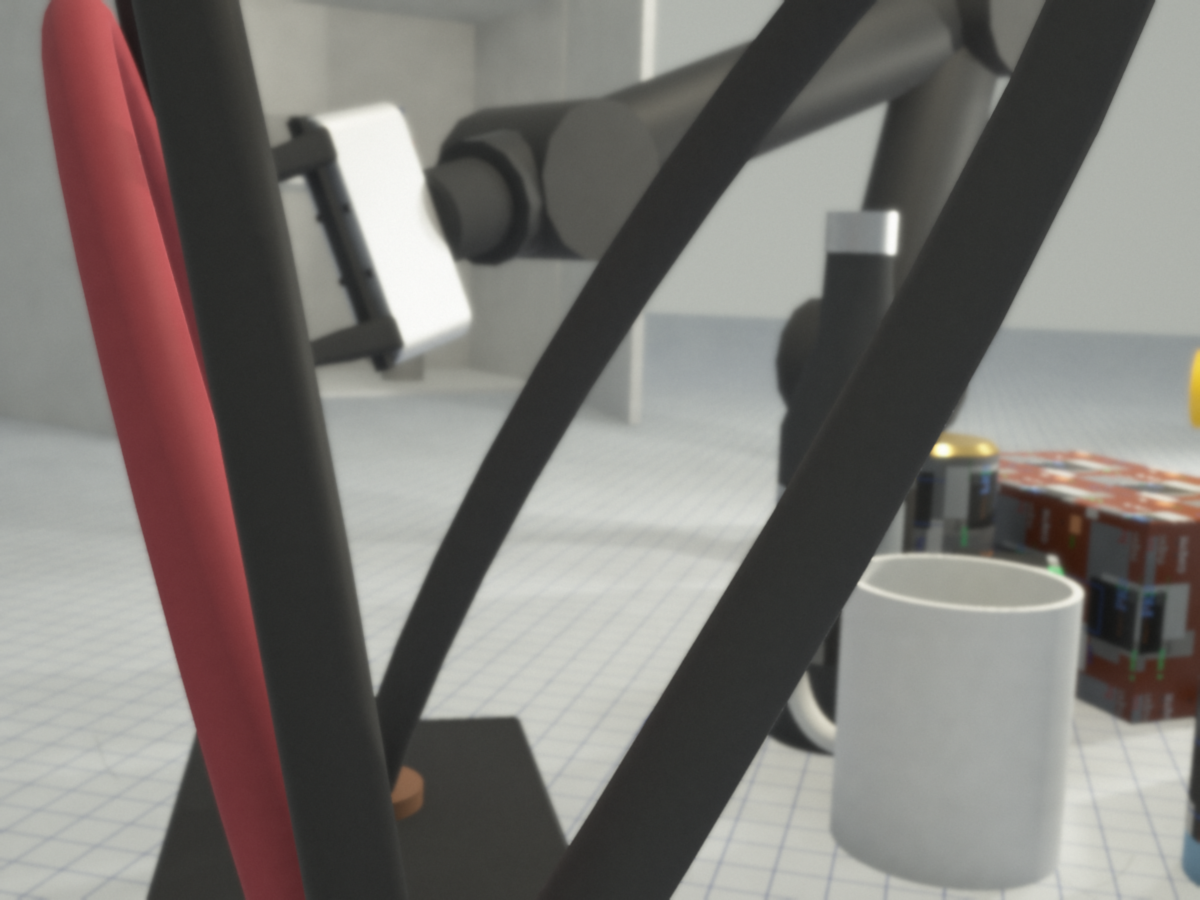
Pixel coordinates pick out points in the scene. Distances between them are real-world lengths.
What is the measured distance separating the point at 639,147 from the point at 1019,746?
465mm

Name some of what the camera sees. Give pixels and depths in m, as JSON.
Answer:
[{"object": "mug", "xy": [952, 720], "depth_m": 0.443}]

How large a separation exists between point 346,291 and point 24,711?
0.822 feet

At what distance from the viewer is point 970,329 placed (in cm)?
14.6

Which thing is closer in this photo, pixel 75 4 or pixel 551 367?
pixel 75 4

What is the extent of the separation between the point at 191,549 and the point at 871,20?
850 mm

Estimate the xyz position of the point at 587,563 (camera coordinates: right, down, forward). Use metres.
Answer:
(-0.009, 0.078, 0.914)

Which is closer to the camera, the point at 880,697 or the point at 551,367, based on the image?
the point at 551,367

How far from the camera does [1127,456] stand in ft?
5.047

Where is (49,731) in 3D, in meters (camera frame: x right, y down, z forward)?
(-0.236, 0.121, 0.569)

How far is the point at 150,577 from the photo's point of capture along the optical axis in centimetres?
83.7

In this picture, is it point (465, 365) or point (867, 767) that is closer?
point (867, 767)

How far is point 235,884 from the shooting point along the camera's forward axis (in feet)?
0.987

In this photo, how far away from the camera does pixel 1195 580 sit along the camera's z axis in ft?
2.036

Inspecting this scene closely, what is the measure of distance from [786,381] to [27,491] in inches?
25.08

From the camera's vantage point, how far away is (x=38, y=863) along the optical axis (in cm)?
44.8

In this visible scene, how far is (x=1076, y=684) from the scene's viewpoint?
65.5 cm

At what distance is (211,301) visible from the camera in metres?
0.113
